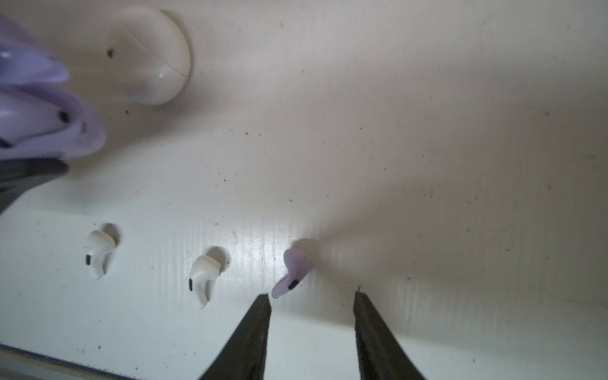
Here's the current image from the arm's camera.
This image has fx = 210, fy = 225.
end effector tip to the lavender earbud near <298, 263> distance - 1.3 inches
